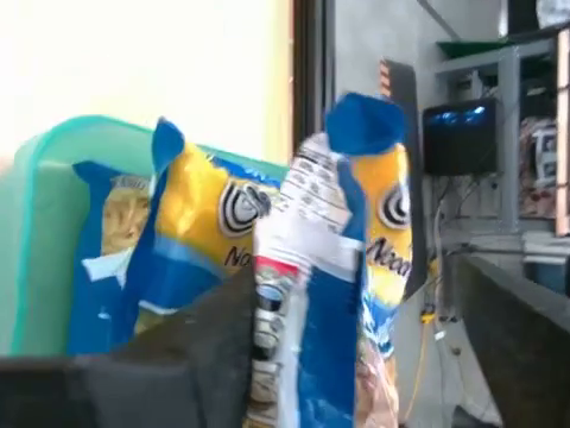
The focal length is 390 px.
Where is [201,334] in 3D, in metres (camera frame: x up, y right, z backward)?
(-0.021, -0.015, -0.069)

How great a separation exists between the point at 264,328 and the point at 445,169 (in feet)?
8.09

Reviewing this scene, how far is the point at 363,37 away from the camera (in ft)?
6.14

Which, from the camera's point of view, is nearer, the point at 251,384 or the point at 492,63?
the point at 251,384

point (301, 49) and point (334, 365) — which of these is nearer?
point (334, 365)

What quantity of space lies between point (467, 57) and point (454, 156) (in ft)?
2.29

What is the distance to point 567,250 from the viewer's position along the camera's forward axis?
2.46 metres

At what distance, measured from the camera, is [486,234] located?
2.48 m

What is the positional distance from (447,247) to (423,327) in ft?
1.97

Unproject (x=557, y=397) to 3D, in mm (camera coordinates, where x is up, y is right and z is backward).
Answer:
(-32, 47, -62)

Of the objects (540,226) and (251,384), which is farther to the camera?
(540,226)

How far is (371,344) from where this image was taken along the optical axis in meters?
0.10

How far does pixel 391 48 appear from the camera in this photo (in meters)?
2.08

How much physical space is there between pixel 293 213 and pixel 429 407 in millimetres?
2821

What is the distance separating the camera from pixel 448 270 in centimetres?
258.5

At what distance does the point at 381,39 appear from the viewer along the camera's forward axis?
2.00 m

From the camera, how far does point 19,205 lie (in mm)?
154

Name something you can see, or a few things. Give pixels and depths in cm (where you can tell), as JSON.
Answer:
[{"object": "teal bin", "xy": [20, 238]}, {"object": "blue packet", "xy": [336, 203], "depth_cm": 9.7}]
